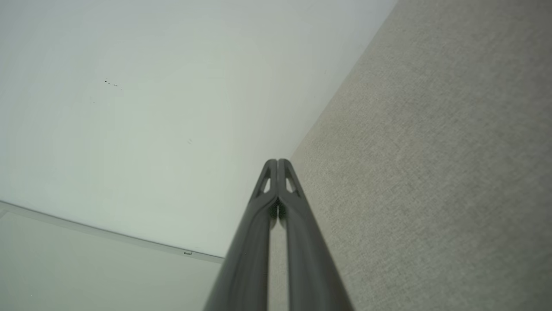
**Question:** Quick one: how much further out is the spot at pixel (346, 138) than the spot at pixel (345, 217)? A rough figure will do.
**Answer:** 6 cm

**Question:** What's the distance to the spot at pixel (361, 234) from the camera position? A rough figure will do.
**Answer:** 20 cm

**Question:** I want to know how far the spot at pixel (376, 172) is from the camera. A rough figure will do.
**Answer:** 21 cm

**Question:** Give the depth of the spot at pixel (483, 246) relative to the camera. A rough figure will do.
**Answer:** 12 cm

